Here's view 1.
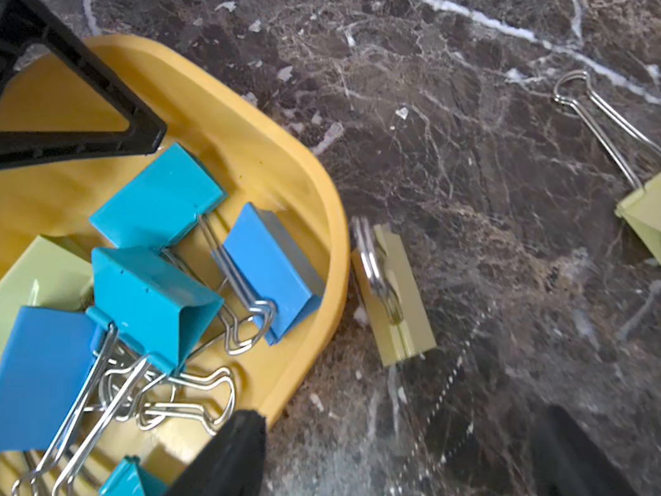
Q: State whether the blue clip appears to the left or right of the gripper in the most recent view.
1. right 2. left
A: 2
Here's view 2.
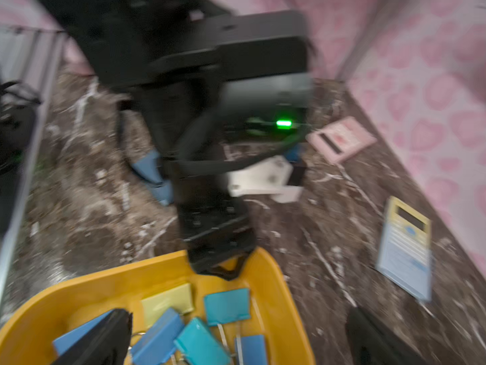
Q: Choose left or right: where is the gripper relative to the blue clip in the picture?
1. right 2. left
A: 1
